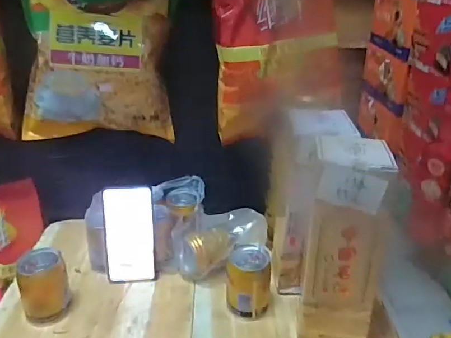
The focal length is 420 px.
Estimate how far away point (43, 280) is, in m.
0.571
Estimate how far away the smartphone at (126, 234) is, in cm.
66.3
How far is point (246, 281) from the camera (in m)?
0.591
